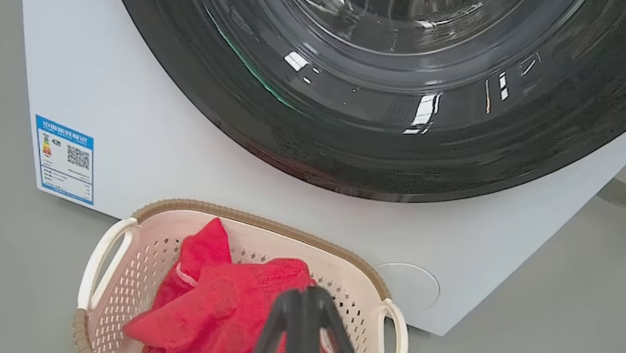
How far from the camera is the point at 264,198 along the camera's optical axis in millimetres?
480

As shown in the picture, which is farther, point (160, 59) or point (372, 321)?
point (372, 321)

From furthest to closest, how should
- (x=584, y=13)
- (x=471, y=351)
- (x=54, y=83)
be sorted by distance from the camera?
(x=471, y=351) → (x=54, y=83) → (x=584, y=13)

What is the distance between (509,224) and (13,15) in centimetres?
78.9

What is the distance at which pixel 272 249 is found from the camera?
481mm

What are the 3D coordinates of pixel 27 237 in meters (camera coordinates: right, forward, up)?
(-0.327, 0.495, -0.070)

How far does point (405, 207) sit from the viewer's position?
0.46 meters

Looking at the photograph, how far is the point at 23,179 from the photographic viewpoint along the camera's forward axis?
54.9cm

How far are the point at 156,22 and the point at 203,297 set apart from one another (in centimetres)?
22.1

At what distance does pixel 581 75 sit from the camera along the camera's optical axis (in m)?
0.33

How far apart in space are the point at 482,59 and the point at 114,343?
400mm

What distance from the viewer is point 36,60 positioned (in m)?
0.42

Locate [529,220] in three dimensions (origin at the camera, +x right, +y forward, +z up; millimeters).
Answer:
(227, 456, -47)

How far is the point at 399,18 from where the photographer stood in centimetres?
37.4

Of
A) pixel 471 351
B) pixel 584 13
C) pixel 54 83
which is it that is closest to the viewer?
pixel 584 13

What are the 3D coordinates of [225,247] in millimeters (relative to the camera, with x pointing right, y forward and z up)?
(-89, 445, -73)

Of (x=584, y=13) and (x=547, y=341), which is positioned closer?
(x=584, y=13)

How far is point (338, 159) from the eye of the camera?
392mm

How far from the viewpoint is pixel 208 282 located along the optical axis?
0.37m

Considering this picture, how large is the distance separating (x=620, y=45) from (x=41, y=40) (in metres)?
0.48

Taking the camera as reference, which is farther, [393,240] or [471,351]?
[471,351]

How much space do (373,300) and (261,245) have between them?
0.14m

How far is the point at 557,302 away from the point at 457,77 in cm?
59.3
